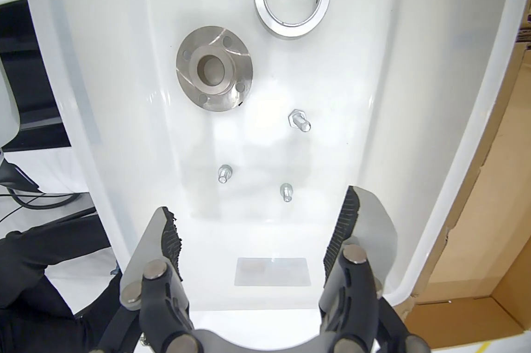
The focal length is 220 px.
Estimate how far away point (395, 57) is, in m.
0.164
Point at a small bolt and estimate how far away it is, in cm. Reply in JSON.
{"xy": [225, 171], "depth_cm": 20.5}
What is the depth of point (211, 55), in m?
0.142
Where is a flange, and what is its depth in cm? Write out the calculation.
Pixel: (215, 64)
Edges: (176, 68), (252, 68)
Span in the image = 252 - 176 = 76 px
Actual span ~ 5.4 cm
Distance = focal length * actual span / span in the image = 220 * 5.4 / 76 = 15.6 cm
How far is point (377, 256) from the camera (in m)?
0.087
